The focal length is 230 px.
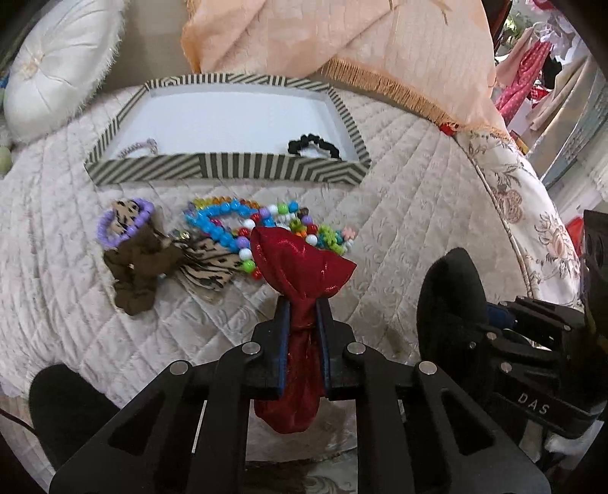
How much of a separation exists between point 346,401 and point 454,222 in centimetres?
27.3

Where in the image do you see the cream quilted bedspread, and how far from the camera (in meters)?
(399,212), 0.262 meters

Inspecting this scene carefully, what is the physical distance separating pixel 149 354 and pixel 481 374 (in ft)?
0.718

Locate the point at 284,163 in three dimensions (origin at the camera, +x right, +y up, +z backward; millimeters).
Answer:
(-17, 85, -223)

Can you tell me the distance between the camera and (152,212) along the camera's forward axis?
0.631 feet

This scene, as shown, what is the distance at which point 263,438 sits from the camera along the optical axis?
13.0cm

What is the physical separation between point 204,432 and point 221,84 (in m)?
0.434

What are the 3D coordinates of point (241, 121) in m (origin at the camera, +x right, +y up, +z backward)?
(-0.082, 0.177, -0.284)

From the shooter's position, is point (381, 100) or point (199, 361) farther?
point (381, 100)

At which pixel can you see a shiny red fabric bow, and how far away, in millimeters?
(300,274), 121 millimeters

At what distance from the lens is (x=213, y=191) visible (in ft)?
0.726

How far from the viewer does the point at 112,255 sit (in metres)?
0.128

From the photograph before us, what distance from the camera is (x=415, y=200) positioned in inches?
11.11

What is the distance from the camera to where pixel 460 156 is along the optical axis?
44.0cm

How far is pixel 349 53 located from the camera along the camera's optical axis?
0.339 m

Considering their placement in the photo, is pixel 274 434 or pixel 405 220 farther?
pixel 405 220

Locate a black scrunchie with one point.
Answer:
[313, 146]

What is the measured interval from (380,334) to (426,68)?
22.26 inches

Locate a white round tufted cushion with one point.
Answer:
(61, 64)

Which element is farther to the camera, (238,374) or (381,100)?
(381,100)

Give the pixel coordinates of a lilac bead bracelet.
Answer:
[132,229]

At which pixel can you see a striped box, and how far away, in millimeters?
[227,169], 218 millimeters

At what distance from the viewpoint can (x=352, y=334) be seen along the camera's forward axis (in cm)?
8.8
